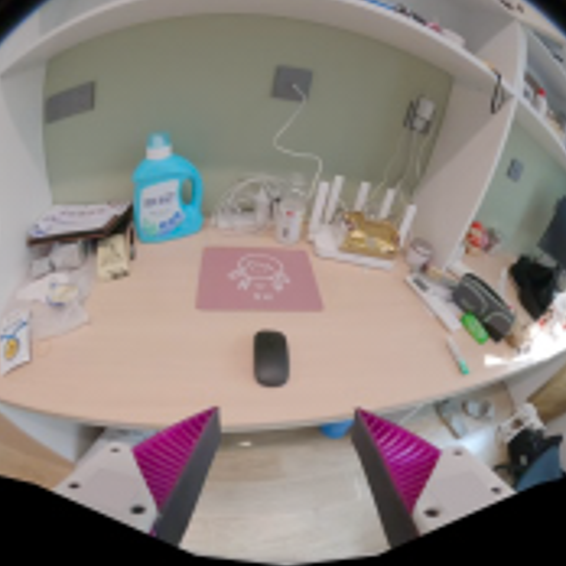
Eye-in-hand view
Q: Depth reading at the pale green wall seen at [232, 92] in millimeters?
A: It's 573 millimetres away.
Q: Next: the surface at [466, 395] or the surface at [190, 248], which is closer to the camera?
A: Pretty sure it's the surface at [190, 248].
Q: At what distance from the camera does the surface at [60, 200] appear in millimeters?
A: It's 641 millimetres away.
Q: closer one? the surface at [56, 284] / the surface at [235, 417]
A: The surface at [235, 417], I think.
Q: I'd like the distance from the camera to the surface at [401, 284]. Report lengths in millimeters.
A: 703 millimetres or so.
